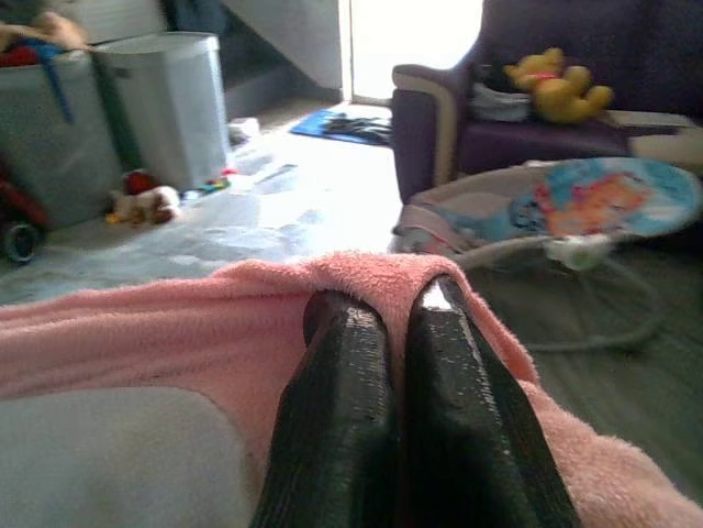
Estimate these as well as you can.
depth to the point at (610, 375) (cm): 98.0
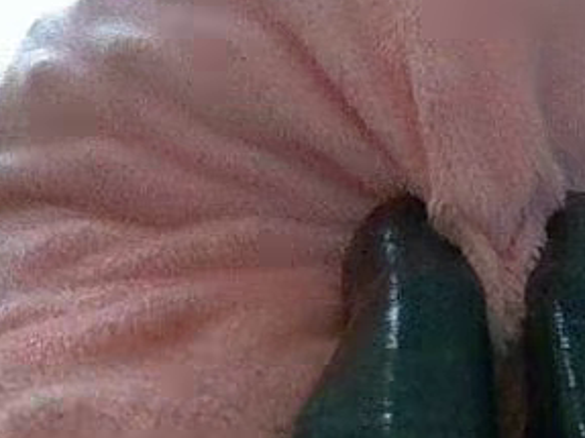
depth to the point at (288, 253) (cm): 10.4
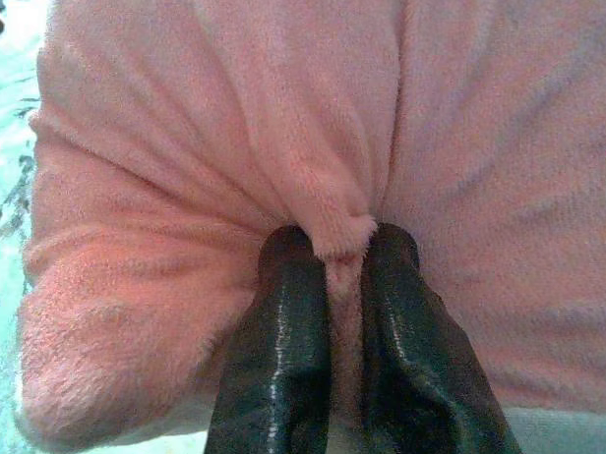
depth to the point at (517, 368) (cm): 8.1
